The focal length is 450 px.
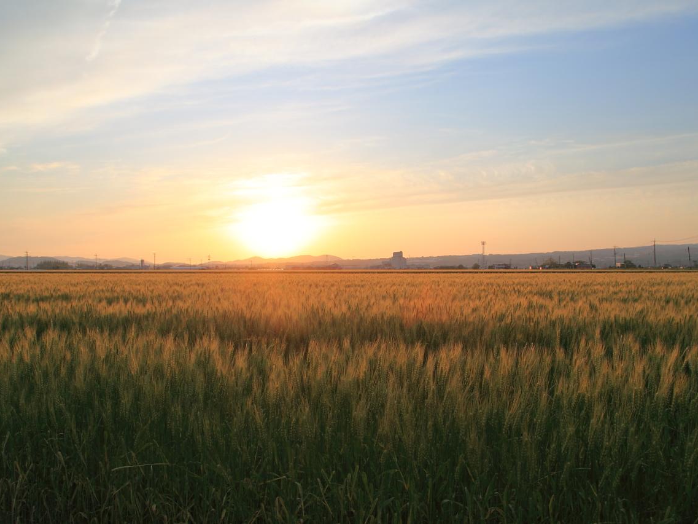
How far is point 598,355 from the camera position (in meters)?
3.32

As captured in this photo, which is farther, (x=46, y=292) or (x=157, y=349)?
(x=46, y=292)

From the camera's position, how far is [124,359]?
3159 millimetres

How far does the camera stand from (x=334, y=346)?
349cm

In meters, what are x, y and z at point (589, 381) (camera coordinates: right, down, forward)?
(1.42, 0.71, 2.64)

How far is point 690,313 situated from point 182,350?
23.9ft

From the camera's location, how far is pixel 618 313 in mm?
6766

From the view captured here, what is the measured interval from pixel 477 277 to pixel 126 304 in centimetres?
2217

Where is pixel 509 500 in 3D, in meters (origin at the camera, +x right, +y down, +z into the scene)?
(0.63, 0.94, 1.75)

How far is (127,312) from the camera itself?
24.1ft

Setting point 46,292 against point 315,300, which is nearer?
point 315,300

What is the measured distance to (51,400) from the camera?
245 cm

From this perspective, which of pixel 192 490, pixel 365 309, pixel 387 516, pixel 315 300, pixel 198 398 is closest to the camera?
pixel 387 516

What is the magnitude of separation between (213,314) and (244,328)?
122cm

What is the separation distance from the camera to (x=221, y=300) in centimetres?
921

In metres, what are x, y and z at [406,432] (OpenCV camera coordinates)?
(0.26, 0.76, 1.99)

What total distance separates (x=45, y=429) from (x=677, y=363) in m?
4.19

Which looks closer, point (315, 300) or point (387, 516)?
point (387, 516)

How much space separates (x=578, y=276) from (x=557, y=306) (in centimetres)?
2450

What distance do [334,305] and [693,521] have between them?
6476mm

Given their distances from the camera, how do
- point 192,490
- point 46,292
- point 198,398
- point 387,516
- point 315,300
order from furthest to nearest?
1. point 46,292
2. point 315,300
3. point 198,398
4. point 192,490
5. point 387,516

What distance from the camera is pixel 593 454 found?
1957 mm

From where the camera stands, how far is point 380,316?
633cm
